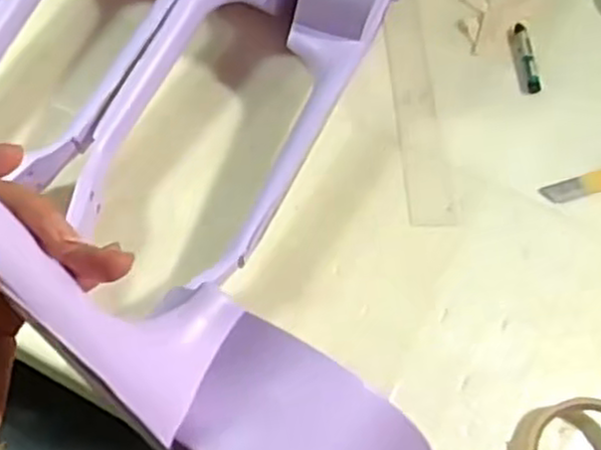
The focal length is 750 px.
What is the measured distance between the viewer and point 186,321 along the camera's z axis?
12.25 inches

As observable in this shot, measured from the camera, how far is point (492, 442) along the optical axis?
59.5 cm

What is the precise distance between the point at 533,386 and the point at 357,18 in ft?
1.058

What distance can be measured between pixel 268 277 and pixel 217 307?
1.037 feet

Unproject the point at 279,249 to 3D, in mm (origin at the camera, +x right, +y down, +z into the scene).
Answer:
(-21, 21, 647)

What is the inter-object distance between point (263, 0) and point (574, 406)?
16.25 inches

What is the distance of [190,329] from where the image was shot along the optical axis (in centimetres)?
31.1

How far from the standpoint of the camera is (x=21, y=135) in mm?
648

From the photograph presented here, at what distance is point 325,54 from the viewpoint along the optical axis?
62.7cm

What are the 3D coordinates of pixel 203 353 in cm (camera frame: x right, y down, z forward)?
(-4.1, 5.3, 31.0)

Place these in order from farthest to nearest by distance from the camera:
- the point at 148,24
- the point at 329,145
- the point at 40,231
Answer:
the point at 329,145 → the point at 148,24 → the point at 40,231

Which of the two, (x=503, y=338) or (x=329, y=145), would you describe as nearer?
(x=503, y=338)

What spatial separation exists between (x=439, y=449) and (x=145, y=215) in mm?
298

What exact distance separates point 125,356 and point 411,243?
1.342 ft

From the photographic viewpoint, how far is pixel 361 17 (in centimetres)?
61.8

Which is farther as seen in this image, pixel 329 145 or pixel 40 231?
pixel 329 145

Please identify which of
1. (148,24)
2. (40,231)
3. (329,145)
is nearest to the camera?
(40,231)

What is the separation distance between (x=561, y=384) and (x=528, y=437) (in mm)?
58

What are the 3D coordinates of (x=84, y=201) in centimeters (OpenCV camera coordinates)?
(-17.1, -1.9, 57.3)

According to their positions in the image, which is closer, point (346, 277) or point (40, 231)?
point (40, 231)

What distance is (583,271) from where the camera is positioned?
0.655 m

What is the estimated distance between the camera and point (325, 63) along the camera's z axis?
628mm

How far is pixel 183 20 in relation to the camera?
0.634 metres
